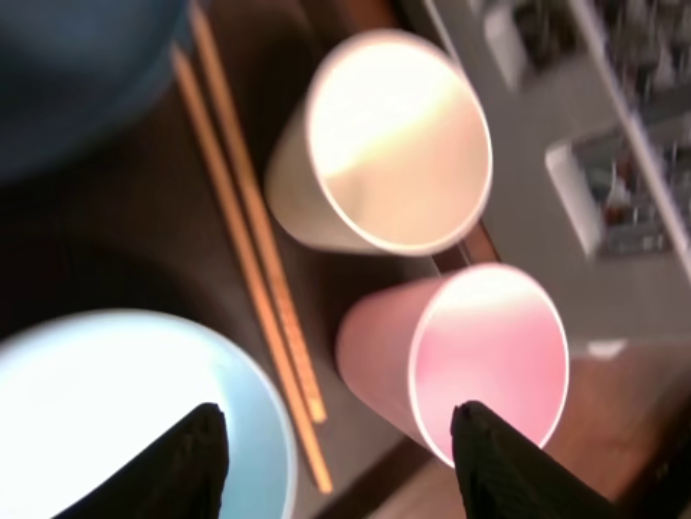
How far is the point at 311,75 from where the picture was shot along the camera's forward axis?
0.243 metres

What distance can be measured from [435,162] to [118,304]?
0.144m

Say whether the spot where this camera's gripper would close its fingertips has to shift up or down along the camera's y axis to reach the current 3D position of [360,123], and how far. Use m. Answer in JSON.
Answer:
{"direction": "up", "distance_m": 0.093}

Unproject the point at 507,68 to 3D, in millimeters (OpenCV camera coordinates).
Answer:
(79, -93, 228)

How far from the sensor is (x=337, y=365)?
9.29 inches

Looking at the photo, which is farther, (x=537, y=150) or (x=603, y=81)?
(x=537, y=150)

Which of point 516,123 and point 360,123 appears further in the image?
point 516,123

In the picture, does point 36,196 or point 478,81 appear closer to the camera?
point 36,196

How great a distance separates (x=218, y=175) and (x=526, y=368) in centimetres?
15.9

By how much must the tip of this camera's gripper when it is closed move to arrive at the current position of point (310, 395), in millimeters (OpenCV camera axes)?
(-15, 33, 133)

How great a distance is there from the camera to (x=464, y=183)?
180 millimetres

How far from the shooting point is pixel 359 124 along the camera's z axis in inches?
8.13

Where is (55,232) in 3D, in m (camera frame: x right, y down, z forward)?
(-0.117, -0.011, 0.186)

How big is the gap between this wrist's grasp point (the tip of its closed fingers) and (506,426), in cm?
3.4

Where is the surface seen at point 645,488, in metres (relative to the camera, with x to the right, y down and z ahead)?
(0.213, 0.162, 0.333)

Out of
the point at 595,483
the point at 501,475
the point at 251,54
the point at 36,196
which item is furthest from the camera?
the point at 595,483

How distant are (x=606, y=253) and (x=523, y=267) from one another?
0.052m

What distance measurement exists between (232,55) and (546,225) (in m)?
0.185

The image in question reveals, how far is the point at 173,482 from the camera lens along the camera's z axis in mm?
69

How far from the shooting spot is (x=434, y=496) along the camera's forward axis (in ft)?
0.838

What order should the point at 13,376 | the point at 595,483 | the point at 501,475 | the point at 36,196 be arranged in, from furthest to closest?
the point at 595,483 → the point at 36,196 → the point at 13,376 → the point at 501,475

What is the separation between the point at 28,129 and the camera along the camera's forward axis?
0.602ft

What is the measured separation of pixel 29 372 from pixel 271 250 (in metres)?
0.107

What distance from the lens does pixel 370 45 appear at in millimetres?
160

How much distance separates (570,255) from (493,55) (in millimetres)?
112

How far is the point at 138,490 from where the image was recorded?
6.0cm

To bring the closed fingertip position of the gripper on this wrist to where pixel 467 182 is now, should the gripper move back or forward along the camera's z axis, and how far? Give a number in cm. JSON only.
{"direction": "forward", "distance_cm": 8.5}
